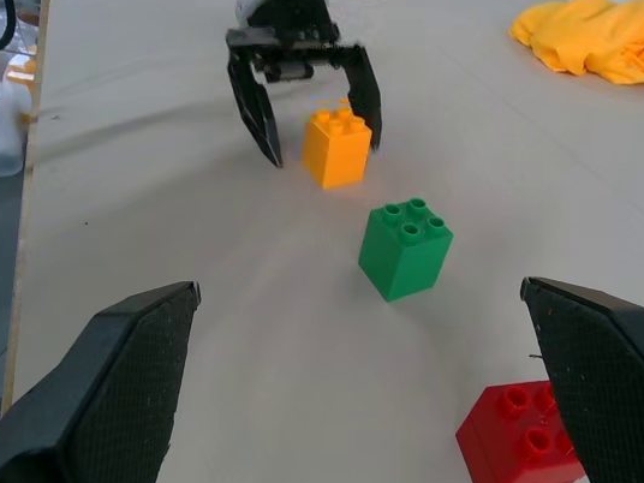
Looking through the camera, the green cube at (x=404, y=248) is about 0.228 meters away.
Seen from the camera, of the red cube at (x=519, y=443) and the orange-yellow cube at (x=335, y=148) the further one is the orange-yellow cube.
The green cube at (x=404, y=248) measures 0.049 meters across.
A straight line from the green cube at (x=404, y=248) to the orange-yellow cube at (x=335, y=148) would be 0.102 meters long.
